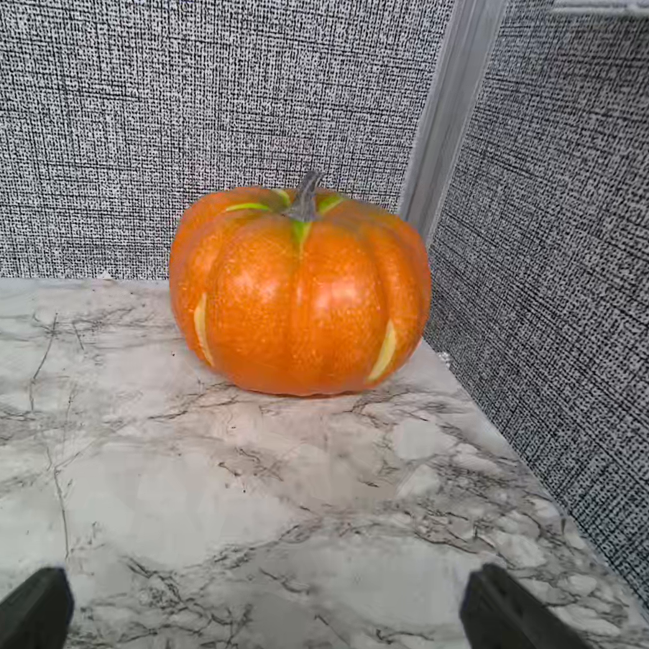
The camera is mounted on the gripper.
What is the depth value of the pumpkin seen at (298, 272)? approximately 0.274 m
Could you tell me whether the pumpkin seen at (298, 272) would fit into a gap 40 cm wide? yes
